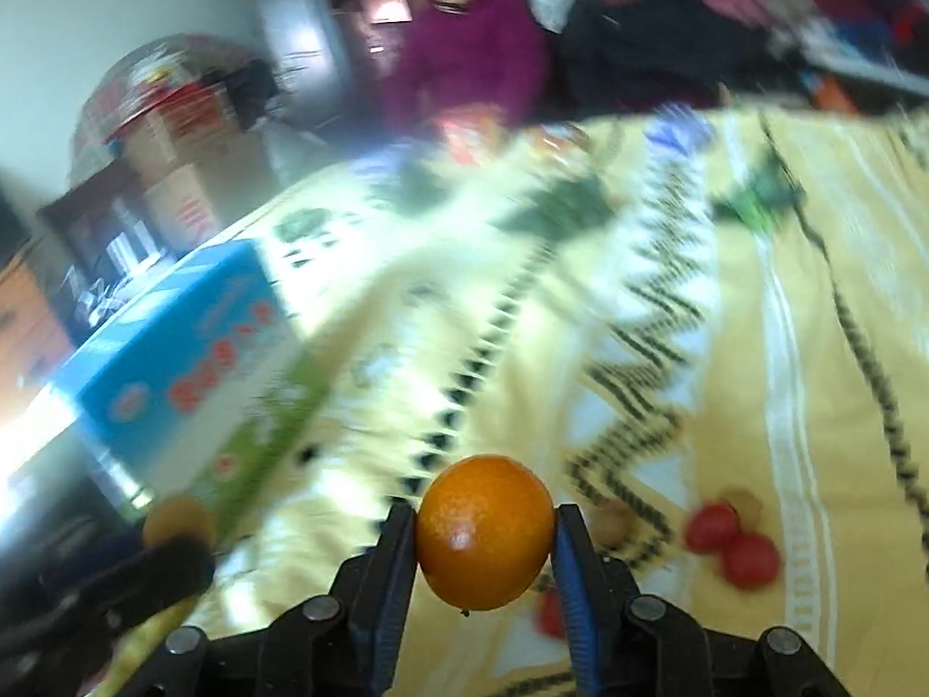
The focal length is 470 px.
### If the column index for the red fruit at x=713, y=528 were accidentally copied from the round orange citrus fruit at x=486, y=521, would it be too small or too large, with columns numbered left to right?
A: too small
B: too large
A

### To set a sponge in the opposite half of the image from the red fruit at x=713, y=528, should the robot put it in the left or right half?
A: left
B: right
A

